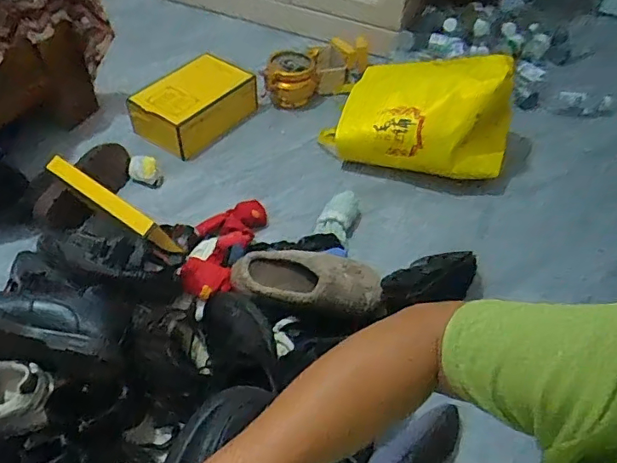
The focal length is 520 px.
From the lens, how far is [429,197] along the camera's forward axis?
121.5 centimetres

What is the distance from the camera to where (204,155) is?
127.8 cm

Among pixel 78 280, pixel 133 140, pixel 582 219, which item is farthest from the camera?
pixel 133 140

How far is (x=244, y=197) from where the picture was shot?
1.162 meters

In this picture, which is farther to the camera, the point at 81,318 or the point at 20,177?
the point at 20,177

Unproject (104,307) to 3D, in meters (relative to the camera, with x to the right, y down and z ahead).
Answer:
(-0.306, 0.114, 0.775)

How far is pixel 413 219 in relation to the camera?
1.166 meters

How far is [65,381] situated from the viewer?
73.6cm

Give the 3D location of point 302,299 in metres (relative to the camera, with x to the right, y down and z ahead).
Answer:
(-0.010, 0.113, 0.864)

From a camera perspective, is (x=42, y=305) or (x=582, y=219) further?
(x=582, y=219)

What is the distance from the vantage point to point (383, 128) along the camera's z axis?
45.19 inches

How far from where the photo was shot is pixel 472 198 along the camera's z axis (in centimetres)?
121.6

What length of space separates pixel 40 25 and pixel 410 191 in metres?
0.877

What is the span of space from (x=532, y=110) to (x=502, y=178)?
302 mm

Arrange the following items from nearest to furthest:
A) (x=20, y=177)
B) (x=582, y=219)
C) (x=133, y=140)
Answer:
(x=20, y=177)
(x=582, y=219)
(x=133, y=140)

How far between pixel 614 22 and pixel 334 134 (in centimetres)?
120.7

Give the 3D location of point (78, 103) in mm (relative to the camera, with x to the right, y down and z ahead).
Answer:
(-564, -315, 1269)

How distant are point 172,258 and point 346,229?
382 mm

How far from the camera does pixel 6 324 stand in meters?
0.705

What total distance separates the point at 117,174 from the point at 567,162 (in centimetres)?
108.9

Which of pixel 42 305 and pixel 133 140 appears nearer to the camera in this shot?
pixel 42 305

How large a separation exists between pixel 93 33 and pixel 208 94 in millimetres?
293

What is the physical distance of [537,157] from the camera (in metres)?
1.293
